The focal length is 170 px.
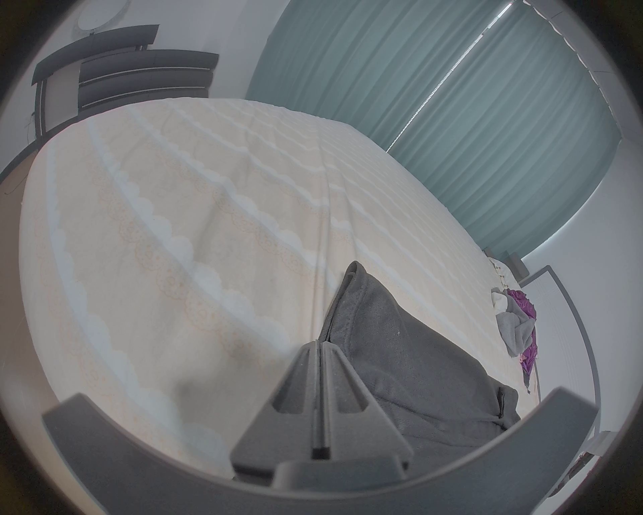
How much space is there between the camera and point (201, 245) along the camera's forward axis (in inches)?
4.35

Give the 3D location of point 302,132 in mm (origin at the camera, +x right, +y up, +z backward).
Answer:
(-46, 310, -372)

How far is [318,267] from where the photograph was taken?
0.15 m

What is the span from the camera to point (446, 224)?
650 mm

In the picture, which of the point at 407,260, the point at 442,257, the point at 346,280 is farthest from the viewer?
the point at 442,257

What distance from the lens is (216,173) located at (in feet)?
0.51

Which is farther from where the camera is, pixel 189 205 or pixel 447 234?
pixel 447 234

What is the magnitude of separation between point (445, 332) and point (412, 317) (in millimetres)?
91

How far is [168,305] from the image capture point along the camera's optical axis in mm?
80

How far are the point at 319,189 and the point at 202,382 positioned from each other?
23.5cm

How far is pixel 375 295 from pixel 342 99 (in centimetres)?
170.2

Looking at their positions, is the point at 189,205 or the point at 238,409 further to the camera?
the point at 189,205

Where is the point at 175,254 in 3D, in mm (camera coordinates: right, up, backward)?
(-99, 2, -97)

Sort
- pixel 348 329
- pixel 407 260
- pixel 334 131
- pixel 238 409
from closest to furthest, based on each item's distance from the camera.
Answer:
1. pixel 238 409
2. pixel 348 329
3. pixel 407 260
4. pixel 334 131

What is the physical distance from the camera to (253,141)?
231mm

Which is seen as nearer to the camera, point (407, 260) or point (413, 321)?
point (413, 321)

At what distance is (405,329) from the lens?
0.502ft

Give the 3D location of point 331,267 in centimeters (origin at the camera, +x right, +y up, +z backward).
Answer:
(1.0, -0.8, -16.1)

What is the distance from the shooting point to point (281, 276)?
5.23 inches

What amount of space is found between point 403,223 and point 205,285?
349 millimetres

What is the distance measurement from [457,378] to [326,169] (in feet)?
1.20

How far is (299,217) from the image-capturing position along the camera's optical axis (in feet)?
0.59

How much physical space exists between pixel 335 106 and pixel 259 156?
1541mm
